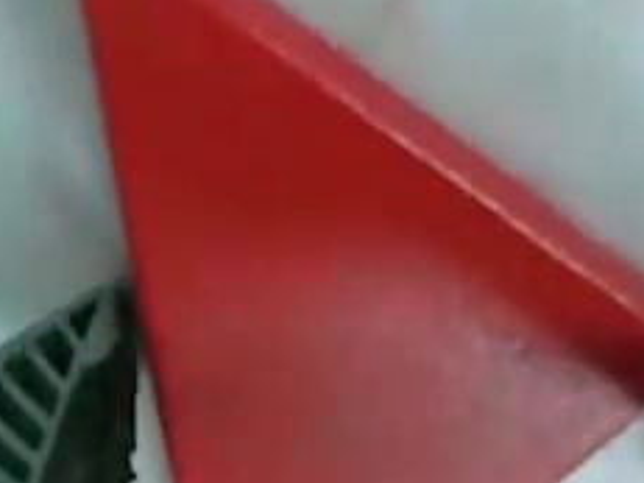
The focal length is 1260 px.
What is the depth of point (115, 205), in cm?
11.2
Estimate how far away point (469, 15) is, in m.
0.10
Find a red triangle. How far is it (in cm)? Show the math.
Location: (391, 347)
Endpoints: (143, 312), (576, 229)
Size in pixels = √((576 − 143)² + (312 − 229)²) = 441 px
True size ≈ 3.9 cm
Depth = focal length × true size ÷ size in pixels = 1260 × 3.9 ÷ 441 = 11.1 cm
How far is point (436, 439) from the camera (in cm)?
11.7
